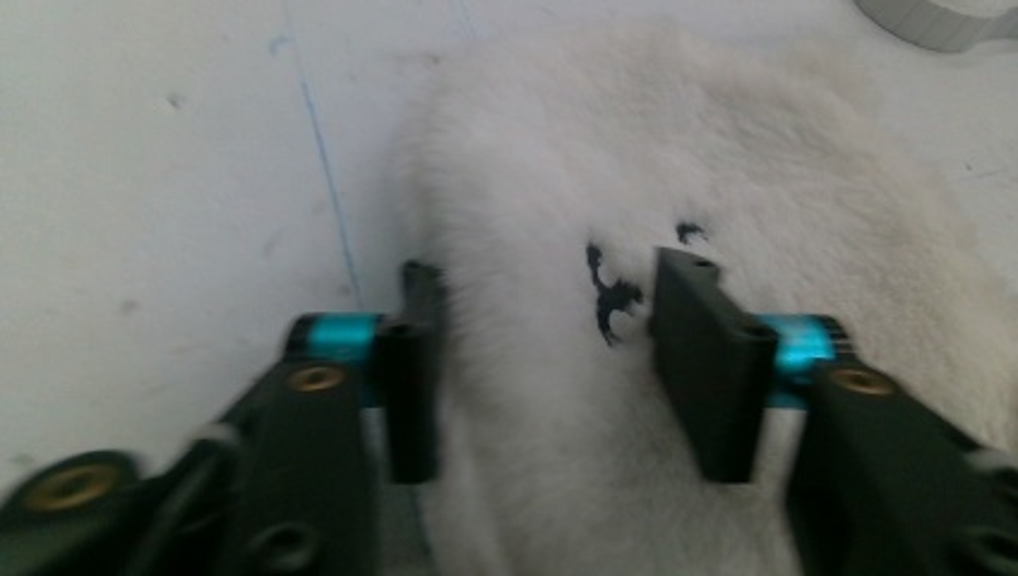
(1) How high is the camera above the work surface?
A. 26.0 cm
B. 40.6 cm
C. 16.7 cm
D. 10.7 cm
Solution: D
